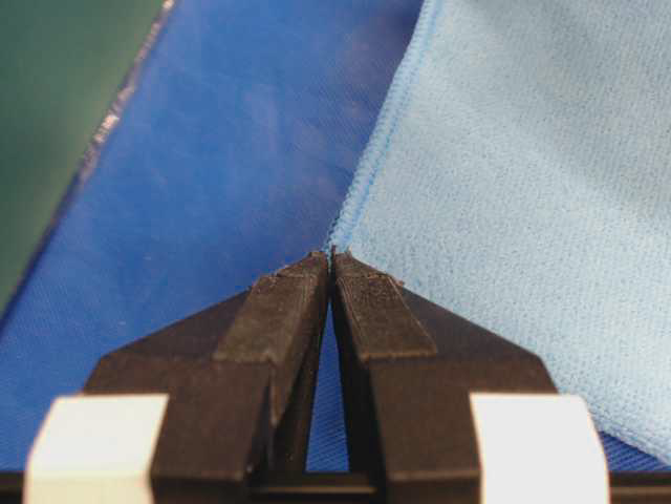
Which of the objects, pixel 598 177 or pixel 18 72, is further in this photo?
pixel 18 72

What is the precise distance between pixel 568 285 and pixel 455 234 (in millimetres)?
35

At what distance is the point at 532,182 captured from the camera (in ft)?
0.640

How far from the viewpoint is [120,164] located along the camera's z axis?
0.234m

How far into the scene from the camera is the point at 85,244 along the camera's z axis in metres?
0.224

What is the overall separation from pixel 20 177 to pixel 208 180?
7.1cm

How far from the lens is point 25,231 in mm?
228

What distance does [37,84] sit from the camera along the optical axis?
256 mm

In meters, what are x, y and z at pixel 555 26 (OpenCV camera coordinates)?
(0.072, -0.068, 0.206)

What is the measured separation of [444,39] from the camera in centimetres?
20.9

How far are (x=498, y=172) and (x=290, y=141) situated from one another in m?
0.071

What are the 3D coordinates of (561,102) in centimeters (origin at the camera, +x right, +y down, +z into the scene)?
(7.2, -4.4, 20.0)

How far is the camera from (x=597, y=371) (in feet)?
0.598

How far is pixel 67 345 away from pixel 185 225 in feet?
0.174

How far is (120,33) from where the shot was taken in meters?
0.259

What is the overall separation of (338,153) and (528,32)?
0.232 feet

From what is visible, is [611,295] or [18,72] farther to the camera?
[18,72]

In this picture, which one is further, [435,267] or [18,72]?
[18,72]

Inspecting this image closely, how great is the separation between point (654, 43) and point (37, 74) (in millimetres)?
219

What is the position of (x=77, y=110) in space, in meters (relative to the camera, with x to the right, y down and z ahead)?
(-0.091, -0.051, 0.246)

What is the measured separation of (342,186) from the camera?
0.216m
